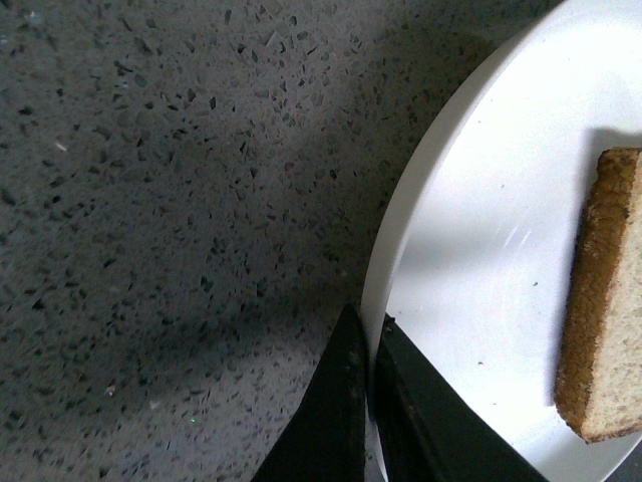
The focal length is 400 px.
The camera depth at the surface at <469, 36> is 4.9 inches.
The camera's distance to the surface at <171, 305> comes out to 3.8 inches.
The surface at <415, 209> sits 3.3 inches from the camera.
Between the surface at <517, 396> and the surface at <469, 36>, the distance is 5.0 inches.
